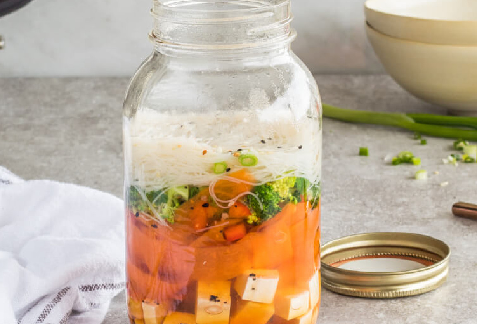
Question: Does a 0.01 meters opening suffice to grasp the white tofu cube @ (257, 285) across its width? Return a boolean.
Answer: false

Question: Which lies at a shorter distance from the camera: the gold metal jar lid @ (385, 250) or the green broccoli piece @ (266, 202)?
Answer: green broccoli piece

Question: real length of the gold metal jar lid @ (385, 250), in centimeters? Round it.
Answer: 7

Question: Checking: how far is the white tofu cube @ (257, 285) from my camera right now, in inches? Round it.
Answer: 21

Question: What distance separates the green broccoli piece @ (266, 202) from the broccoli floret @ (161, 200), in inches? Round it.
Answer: 2

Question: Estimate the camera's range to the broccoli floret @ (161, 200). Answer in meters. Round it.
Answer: 0.53

